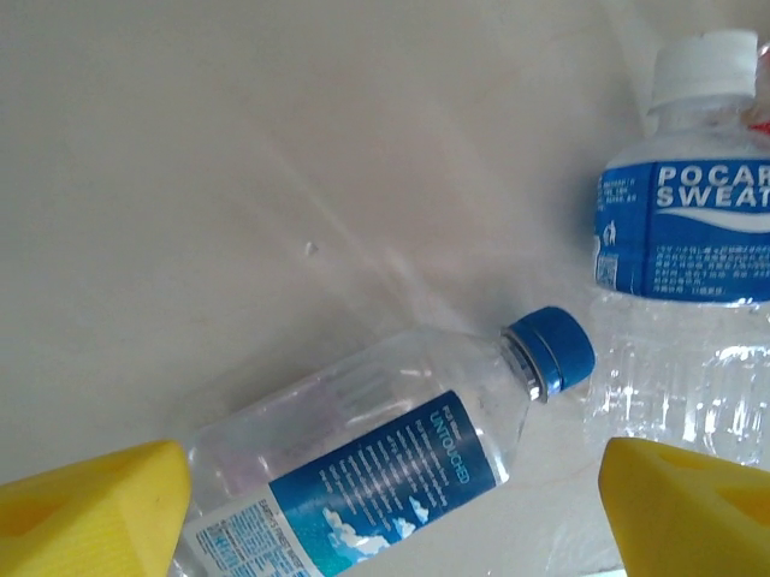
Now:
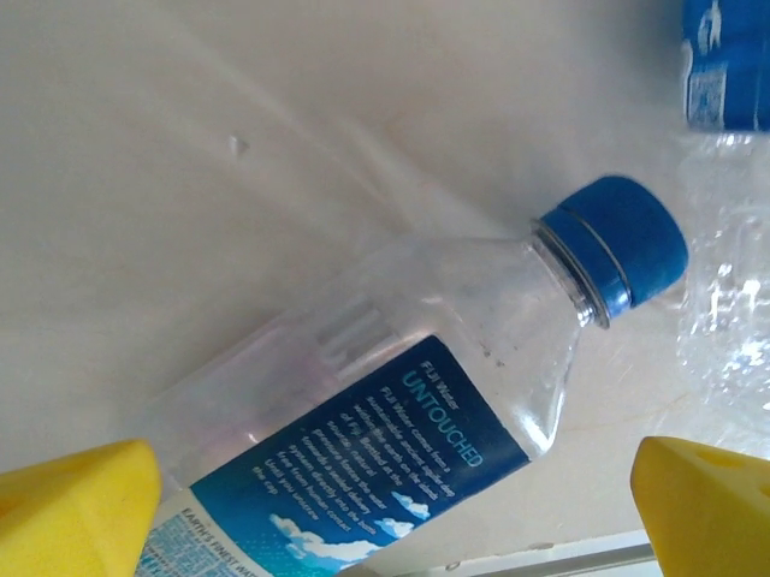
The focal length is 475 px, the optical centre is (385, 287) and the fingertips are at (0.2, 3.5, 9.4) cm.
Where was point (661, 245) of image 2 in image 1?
[580, 352]
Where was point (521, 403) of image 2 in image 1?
[496, 442]
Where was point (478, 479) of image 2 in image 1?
[463, 494]
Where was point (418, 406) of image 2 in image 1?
[436, 436]
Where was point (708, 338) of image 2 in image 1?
[603, 418]
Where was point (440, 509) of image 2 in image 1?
[435, 516]
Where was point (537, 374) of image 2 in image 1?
[507, 425]
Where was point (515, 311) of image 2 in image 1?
[495, 383]
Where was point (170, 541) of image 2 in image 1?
[243, 525]
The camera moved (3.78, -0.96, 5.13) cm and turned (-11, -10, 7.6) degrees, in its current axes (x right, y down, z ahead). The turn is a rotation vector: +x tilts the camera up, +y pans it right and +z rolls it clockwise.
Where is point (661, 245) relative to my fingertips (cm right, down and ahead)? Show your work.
In image 1: (580, 352)
Lens distortion: small
With the camera's turn undone = (580, 352) rotated by (11, 10, -7.6) degrees = (686, 228)
Parallax in x = 686 − 661 = 25 px
Pixels from centre = 686 − 385 = 301 px
Depth = (focal length × move right − pixels from centre × move ahead) ÷ parallax = (475 × 3.78 − 301 × 5.13) ÷ 25 = (1795.5 − 1544.13) ÷ 25 = 251.37 ÷ 25 = 10.1 cm
Right of the camera = (x − centre x) × depth ÷ focal length = (661 − 385) × 10.1 ÷ 475 = 5.9 cm
Down from the camera = (y − centre y) × depth ÷ focal length = (245 − 287) × 10.1 ÷ 475 = -0.9 cm
Offset = (right, down, depth) − fingertips = (5.9, -0.9, 10.1) − (0.2, 3.5, 9.4) = (5.7, -4.4, 0.7) cm
Between the fingers? no
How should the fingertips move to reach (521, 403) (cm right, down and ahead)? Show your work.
In image 1: (496, 442)
Lens distortion: small
With the camera's turn undone = (496, 442) rotated by (11, 10, -7.6) degrees = (596, 331)
Parallax in x = 596 − 521 = 75 px
Pixels from centre = 596 − 385 = 211 px
Depth = (focal length × move right − pixels from centre × move ahead) ÷ parallax = (475 × 3.78 − 211 × 5.13) ÷ 75 = (1795.5 − 1082.43) ÷ 75 = 713.07 ÷ 75 = 9.5 cm
Right of the camera = (x − centre x) × depth ÷ focal length = (521 − 385) × 9.5 ÷ 475 = 2.7 cm
Down from the camera = (y − centre y) × depth ÷ focal length = (403 − 287) × 9.5 ÷ 475 = 2.3 cm
Offset = (right, down, depth) − fingertips = (2.7, 2.3, 9.5) − (0.2, 3.5, 9.4) = (2.5, -1.2, 0.1) cm
Between the fingers? maybe
